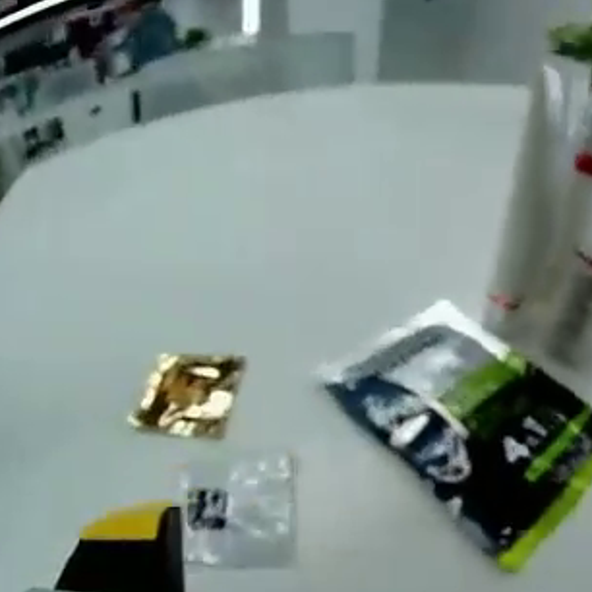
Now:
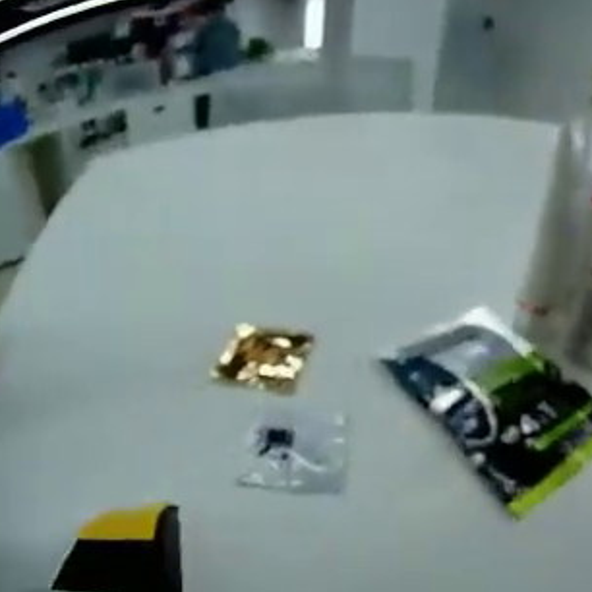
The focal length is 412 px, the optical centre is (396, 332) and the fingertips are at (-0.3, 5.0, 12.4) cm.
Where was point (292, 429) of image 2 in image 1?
[227, 487]
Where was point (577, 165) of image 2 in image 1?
[555, 124]
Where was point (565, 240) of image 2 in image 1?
[544, 217]
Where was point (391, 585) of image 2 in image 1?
out of view
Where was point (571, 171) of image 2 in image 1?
[548, 131]
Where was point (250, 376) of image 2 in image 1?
[173, 420]
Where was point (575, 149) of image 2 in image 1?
[552, 104]
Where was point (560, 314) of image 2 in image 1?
[537, 304]
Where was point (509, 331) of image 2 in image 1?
[478, 329]
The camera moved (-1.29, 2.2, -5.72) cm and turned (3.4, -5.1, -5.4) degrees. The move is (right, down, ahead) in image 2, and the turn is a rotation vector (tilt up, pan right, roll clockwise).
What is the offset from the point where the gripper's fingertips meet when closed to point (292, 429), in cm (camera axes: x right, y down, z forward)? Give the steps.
Match in image 1: (227, 487)
Lens distortion: too large to triangulate
Depth by eye ≈ 25.1 cm
Right of the camera ≈ -6.6 cm
Down from the camera ≈ 6.1 cm
Offset = (right, down, depth) − fingertips = (-6.6, 6.1, 25.1) − (-0.3, 5.0, 12.4) = (-6.3, 1.1, 12.7) cm
Between the fingers? no
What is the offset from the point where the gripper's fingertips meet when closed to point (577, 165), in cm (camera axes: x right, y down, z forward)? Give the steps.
Match in image 1: (555, 124)
Lens distortion: too large to triangulate
Depth by eye ≈ 23.5 cm
Right of the camera ≈ 11.9 cm
Down from the camera ≈ -11.0 cm
Offset = (right, down, depth) − fingertips = (11.9, -11.0, 23.5) − (-0.3, 5.0, 12.4) = (12.2, -16.0, 11.1) cm
Between the fingers? no
